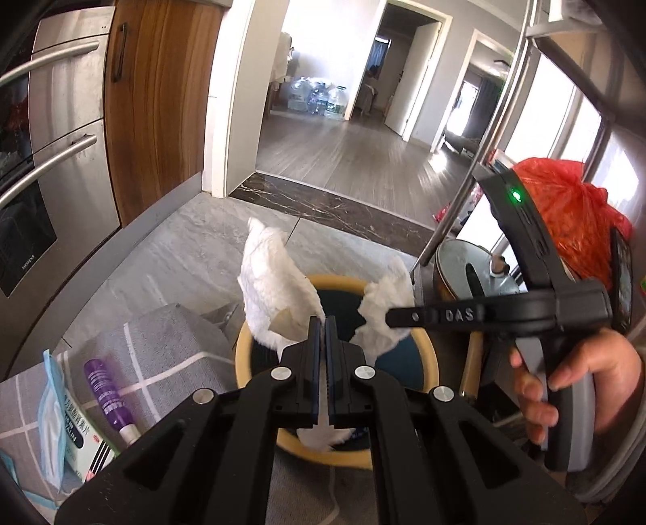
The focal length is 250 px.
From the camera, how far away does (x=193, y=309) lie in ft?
1.784

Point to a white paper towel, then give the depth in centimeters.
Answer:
(275, 291), 14.4 centimeters

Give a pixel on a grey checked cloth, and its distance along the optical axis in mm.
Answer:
(162,347), 247 mm

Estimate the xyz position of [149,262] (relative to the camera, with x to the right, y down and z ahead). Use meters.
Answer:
(-0.493, -0.007, 0.598)

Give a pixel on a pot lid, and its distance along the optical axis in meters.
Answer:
(453,264), 0.548 meters

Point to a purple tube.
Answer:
(107, 396)

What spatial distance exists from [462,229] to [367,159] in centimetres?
92.5

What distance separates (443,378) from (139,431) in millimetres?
525

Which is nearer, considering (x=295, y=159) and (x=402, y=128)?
(x=295, y=159)

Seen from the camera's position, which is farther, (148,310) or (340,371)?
(148,310)

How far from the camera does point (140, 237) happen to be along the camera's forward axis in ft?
2.062

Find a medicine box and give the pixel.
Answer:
[81,440]

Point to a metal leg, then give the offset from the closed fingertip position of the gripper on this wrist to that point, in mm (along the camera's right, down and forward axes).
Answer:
[464,194], offset (364, -211, 400)

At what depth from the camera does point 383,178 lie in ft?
4.778

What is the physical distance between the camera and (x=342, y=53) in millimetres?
2230

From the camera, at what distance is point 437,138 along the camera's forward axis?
2687 mm

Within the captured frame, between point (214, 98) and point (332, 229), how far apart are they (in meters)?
0.648

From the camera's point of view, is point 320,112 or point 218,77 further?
point 320,112

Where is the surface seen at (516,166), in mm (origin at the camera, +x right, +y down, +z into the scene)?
(355, -177, 319)

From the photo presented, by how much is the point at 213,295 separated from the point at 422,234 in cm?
89.8

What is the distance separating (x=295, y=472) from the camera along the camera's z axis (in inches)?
7.55

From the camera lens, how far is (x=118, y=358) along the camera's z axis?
0.213 meters

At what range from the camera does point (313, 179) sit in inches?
47.07
